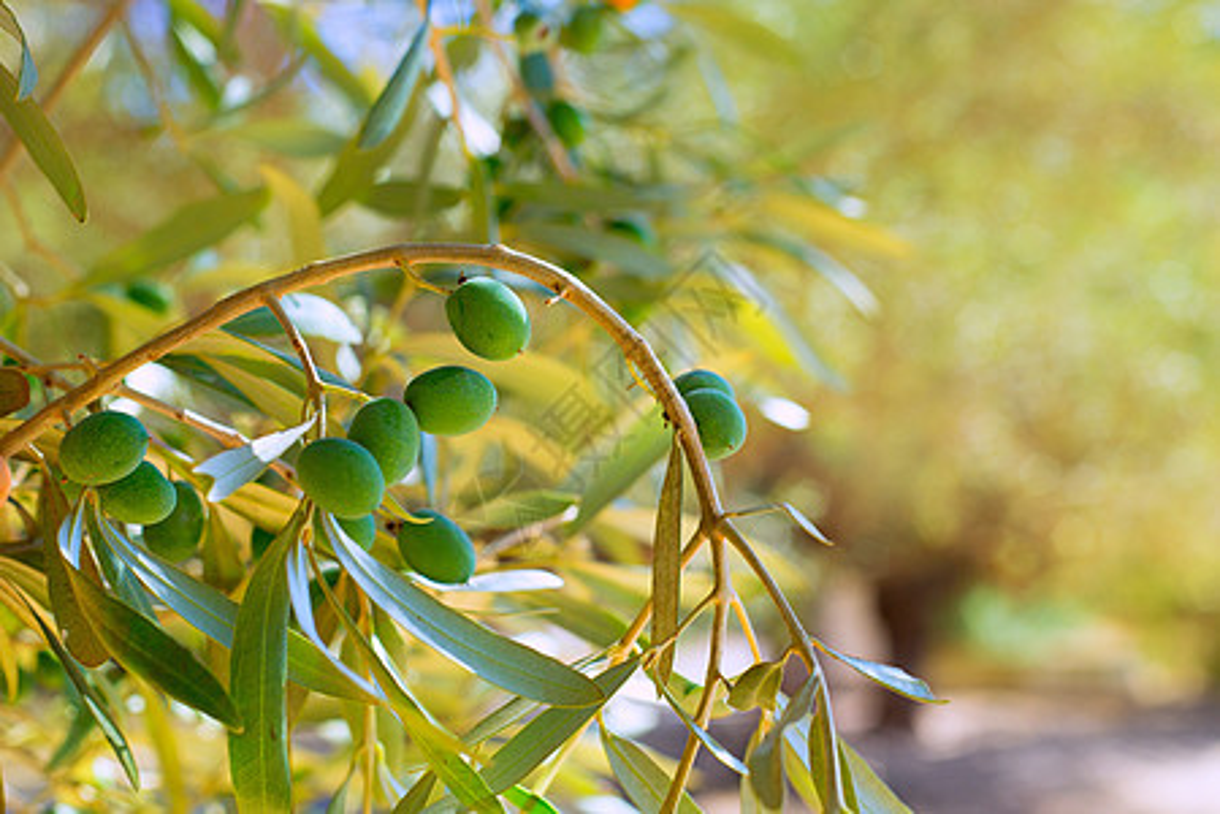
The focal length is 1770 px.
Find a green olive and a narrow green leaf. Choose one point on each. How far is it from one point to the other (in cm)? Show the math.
Green olive: pixel (104, 449), depth ~ 36.2 cm
Narrow green leaf: pixel (462, 633), depth ~ 37.1 cm
Offset in the image plane ~ 8.2 cm
Depth offset = 37.1 - 36.2 = 0.9 cm
Straight-line distance = sqrt(offset in the image plane**2 + depth offset**2) = sqrt(8.2**2 + 0.9**2) = 8.2 cm
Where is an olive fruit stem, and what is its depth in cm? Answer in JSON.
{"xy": [305, 364], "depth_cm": 36.0}
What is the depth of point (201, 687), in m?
0.346
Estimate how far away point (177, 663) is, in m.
0.348
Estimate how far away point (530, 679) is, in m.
0.364
